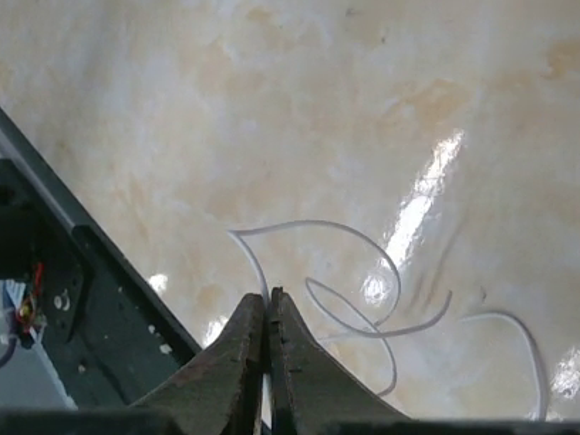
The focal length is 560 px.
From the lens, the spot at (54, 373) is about 0.447 metres away.
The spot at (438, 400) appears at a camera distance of 0.215 metres.
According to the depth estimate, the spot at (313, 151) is 0.259 metres from the camera.
